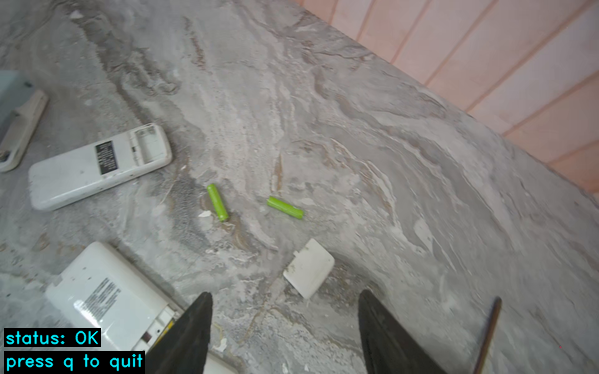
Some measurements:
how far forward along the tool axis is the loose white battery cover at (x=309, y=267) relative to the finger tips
roughly 94 millimetres

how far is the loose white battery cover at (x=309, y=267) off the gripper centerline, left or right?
right: 27 millimetres

